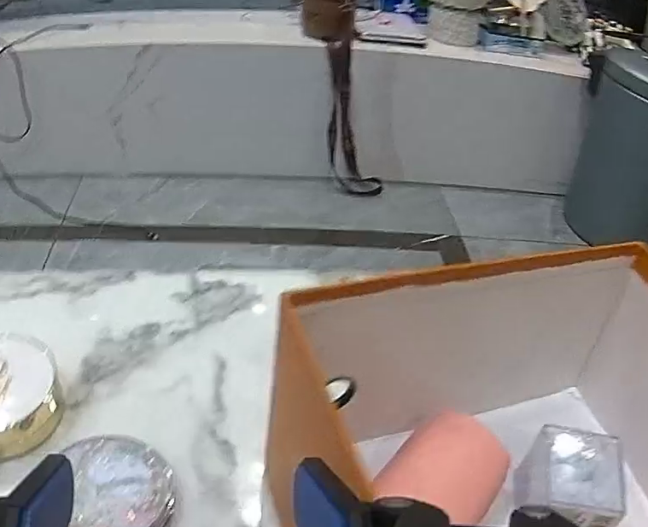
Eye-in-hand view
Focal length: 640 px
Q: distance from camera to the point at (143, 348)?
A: 38.0 centimetres
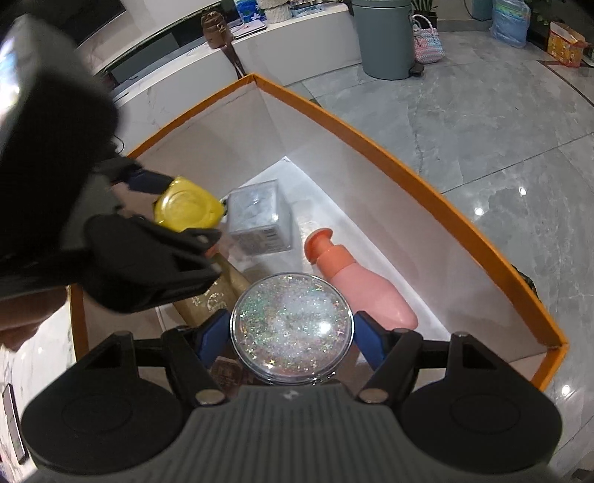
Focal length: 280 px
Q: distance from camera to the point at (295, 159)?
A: 28.2 centimetres
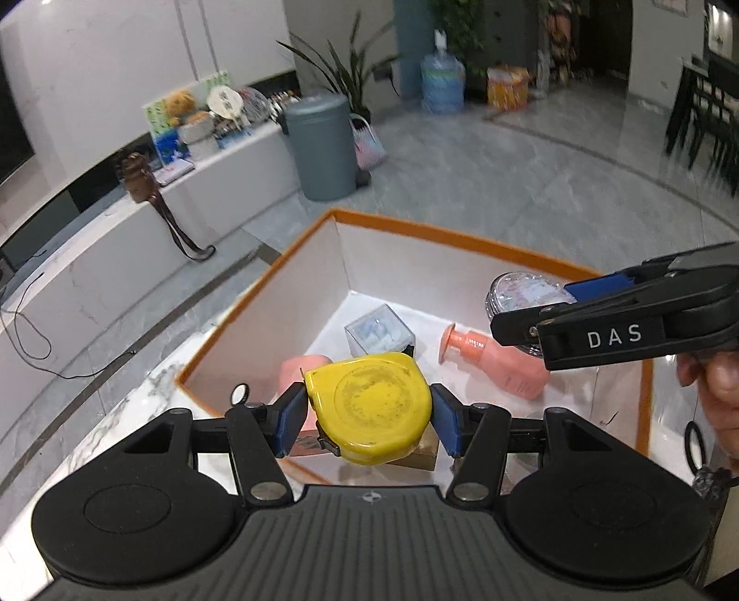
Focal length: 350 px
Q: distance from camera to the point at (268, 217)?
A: 130.6 centimetres
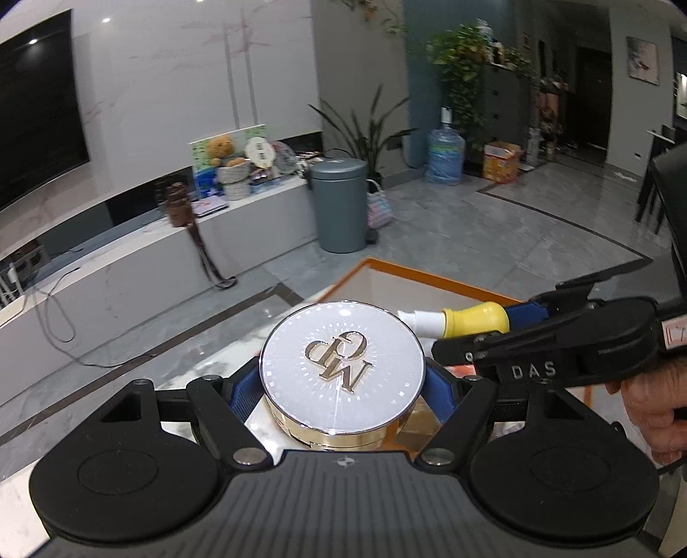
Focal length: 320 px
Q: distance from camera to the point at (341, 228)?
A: 140.6 centimetres
